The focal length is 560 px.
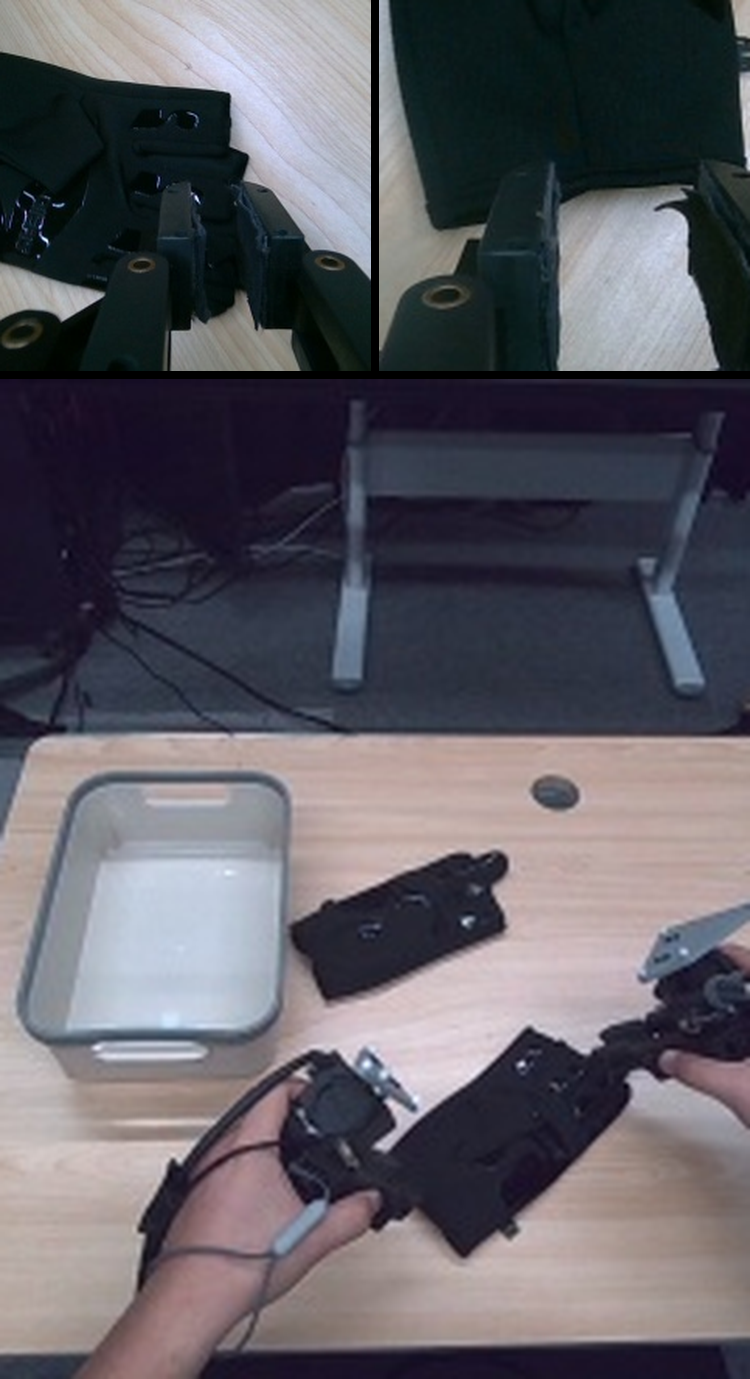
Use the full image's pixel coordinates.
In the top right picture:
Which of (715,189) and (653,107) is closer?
(715,189)

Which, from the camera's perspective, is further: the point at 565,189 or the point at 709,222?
the point at 565,189

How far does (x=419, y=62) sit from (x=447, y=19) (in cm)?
1.4

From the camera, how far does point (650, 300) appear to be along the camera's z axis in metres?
0.16

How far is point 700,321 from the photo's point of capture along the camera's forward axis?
6.34 inches

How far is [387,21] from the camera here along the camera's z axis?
0.16 meters

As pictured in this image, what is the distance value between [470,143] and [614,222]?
4.7 centimetres

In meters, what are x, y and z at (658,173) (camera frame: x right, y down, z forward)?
(0.026, -0.003, 0.151)

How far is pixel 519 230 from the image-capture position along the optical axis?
0.09 meters

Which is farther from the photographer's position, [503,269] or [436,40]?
[436,40]

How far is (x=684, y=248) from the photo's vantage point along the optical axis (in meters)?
0.17

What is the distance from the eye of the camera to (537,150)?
0.15 m

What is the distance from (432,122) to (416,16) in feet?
0.10

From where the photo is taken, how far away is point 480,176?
145 mm

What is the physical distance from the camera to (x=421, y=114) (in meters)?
0.15

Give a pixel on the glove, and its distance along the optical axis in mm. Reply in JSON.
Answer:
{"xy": [557, 53], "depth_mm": 152}

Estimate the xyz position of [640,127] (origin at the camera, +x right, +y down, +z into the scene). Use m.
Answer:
(0.021, -0.015, 0.151)

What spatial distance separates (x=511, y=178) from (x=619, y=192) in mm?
66
